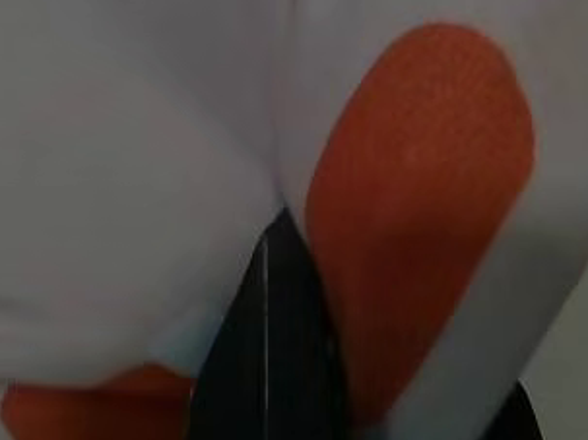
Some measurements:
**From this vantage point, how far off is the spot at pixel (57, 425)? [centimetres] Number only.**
10.0

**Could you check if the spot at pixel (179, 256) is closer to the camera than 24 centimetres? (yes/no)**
yes

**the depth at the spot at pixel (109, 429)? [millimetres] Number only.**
100

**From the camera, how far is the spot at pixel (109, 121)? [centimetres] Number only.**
9.4

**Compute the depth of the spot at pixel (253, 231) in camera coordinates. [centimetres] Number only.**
9.3

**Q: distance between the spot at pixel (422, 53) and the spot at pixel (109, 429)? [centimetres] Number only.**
6.0

